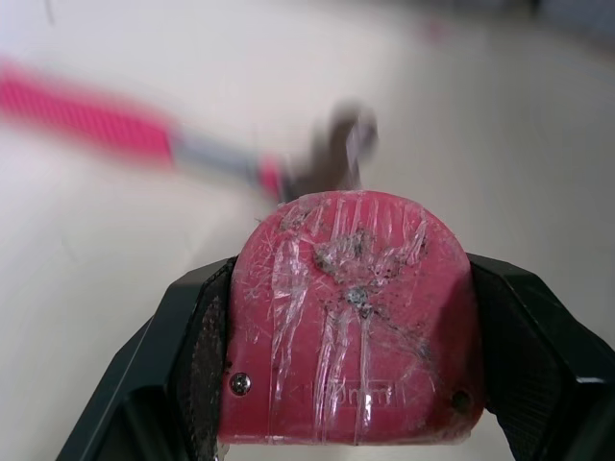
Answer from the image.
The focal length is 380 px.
Distance of the spot at pixel 192,326 from the lens?
Answer: ~2.6 inches.
Estimate how far from the lens the spot at pixel 364,382 is.
Answer: ~3.0 inches.
Based on this photo, what's the distance between the spot at pixel 192,326 and the spot at pixel 256,141?
Answer: ~3.9 inches.
how far between the spot at pixel 364,116 and the spot at pixel 407,393
Answer: ~4.5 inches.
For this image, determine the depth of the spot at pixel 256,141.
Answer: ~5.9 inches.
what's the real distance the spot at pixel 442,279 to the spot at pixel 189,152
Answer: ~4.3 inches.
is the spot at pixel 407,393 closer than 5 inches to the camera
(Y/N)
Answer: Y.
